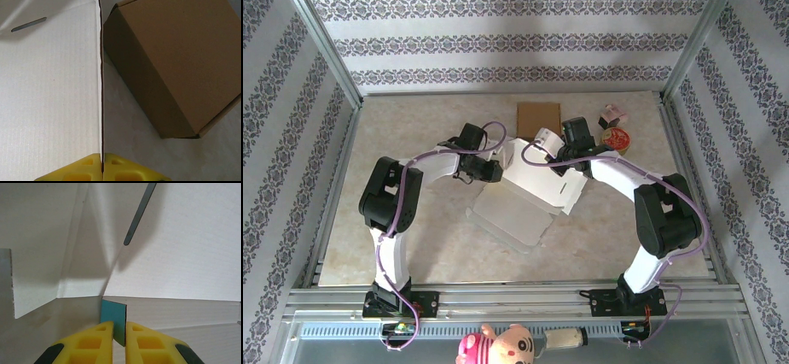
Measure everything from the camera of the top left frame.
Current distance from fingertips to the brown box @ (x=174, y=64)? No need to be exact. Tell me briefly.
Close to 5 inches.
